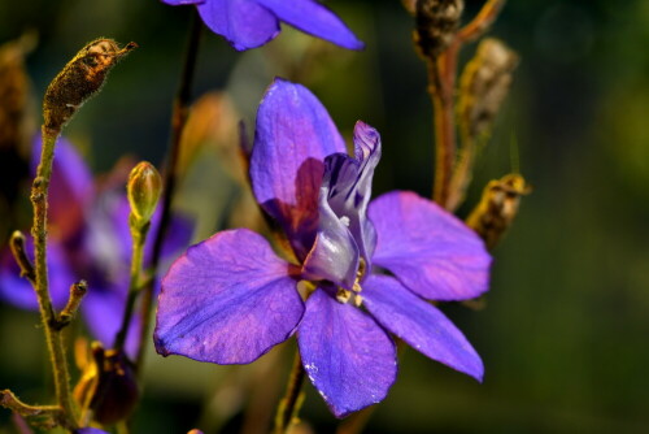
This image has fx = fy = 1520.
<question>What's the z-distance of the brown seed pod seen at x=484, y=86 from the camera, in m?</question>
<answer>0.186 m</answer>
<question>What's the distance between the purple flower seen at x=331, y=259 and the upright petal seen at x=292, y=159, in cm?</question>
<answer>1.2 cm</answer>
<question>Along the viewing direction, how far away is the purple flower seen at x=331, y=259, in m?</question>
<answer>0.161 m</answer>
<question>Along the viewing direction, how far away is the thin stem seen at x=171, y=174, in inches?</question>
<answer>6.8 in</answer>
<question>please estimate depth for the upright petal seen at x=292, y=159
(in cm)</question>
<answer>16.4 cm</answer>
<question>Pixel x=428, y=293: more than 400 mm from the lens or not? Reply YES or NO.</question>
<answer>NO</answer>
